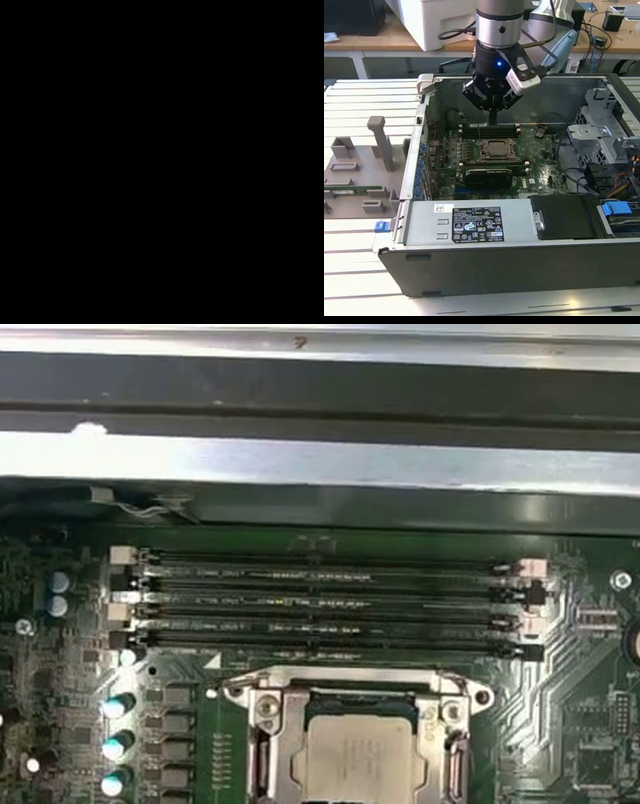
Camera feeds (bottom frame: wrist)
Question: Distance, the spot at pixel (x=371, y=724) to the spot at pixel (x=254, y=617)? [cm]
Answer: About 6.0 centimetres.

Question: Work out how far the spot at pixel (x=584, y=671) is from the camera's viewpoint. [cm]
Answer: About 25.0 centimetres.

Question: how far away is the cpu located at (x=359, y=755) from the camera in this shot
[cm]
Answer: About 23.8 centimetres.

Question: What distance is the motherboard located at (x=584, y=724) from the camera at? [cm]
Answer: About 25.0 centimetres.

Question: Camera-to-spot at pixel (x=467, y=545) range? [cm]
Answer: About 24.8 centimetres.

